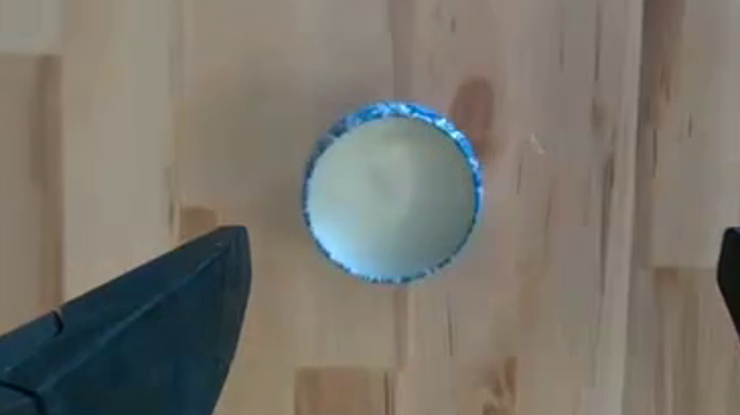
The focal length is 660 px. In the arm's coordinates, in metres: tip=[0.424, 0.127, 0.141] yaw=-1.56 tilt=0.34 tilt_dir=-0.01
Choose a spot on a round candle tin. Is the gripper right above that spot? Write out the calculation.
Round candle tin: at (392, 195)
Where the gripper would land: (465, 184)
Offset right in the picture ≈ -0.025 m
Offset up in the picture ≈ -0.005 m
Picture right, in the arm's axes = (cos(yaw), sin(yaw)) = (cos(-1.56), sin(-1.56)) = (0.011, -1.000)
Picture up, in the arm's axes = (-sin(yaw), cos(yaw)) = (1.000, 0.011)
Move = offset right * picture right + offset up * picture up = -0.025 * (0.011, -1.000) + (-0.005) * (1.000, 0.011) = (-0.005, 0.025) m
Goal = tip + move = (0.424, 0.127) + (-0.005, 0.025) = (0.419, 0.152) m
Distance to move = sqrt((-0.005)^2 + 0.025^2) = 0.025 m
Lined up (within 0.02 m)? 0.025 >= 0.02, so no
